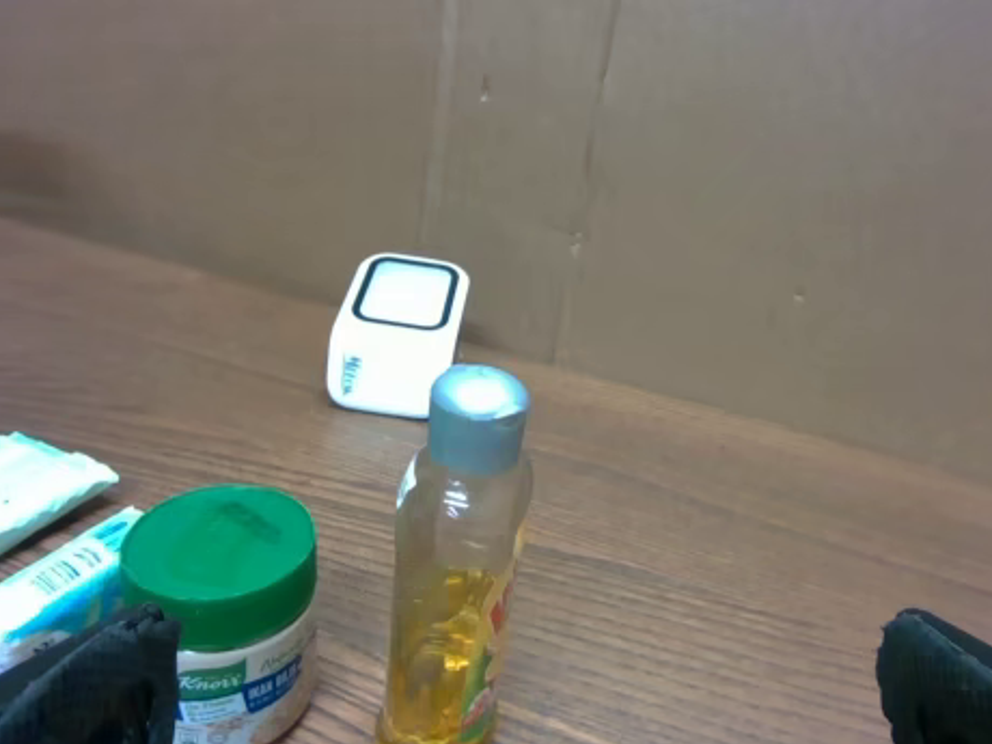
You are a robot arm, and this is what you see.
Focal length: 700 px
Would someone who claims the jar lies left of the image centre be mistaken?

no

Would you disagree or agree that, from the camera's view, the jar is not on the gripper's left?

disagree

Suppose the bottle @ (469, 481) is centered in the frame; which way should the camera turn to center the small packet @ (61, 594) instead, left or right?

left

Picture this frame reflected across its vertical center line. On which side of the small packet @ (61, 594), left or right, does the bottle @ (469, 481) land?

left

